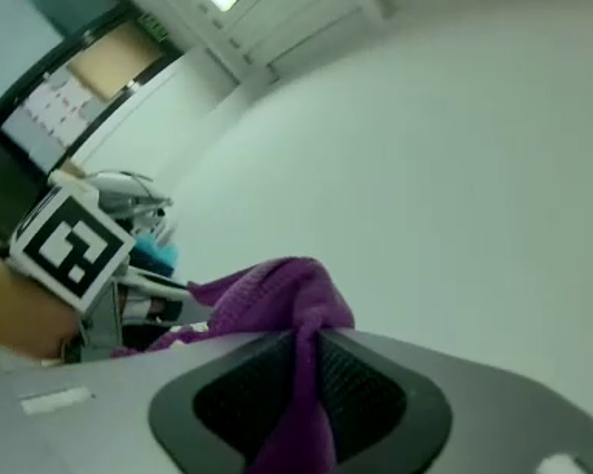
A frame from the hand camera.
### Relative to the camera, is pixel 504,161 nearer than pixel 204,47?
yes

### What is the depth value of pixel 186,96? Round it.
205 cm

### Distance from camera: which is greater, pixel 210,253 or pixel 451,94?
pixel 210,253

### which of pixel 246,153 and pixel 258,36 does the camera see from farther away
pixel 258,36

